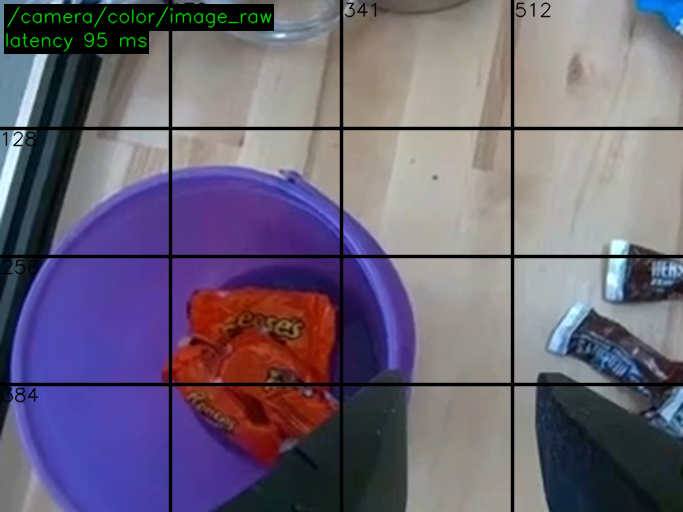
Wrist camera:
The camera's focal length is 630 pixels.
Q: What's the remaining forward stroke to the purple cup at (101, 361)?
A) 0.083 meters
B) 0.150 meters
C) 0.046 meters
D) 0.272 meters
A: B) 0.150 meters
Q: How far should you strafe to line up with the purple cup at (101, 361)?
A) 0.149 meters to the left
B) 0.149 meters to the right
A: A) 0.149 meters to the left
